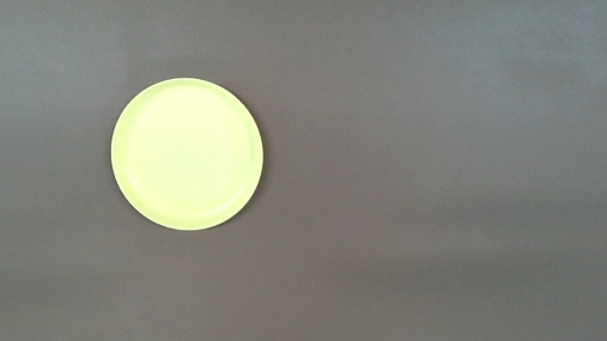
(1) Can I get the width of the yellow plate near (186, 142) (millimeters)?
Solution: Somewhere near 185 mm.
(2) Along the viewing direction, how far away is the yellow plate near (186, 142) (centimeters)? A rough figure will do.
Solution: 57 cm from the camera.
